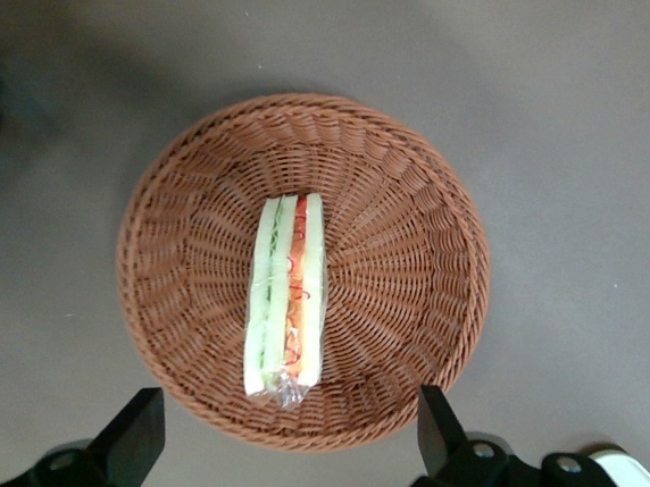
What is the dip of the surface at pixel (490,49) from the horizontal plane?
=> roughly 0 degrees
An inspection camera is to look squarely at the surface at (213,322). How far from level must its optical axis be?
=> roughly 83 degrees
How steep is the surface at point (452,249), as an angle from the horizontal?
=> roughly 64 degrees
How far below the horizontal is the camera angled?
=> roughly 76 degrees
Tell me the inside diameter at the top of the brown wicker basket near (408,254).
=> roughly 273 mm
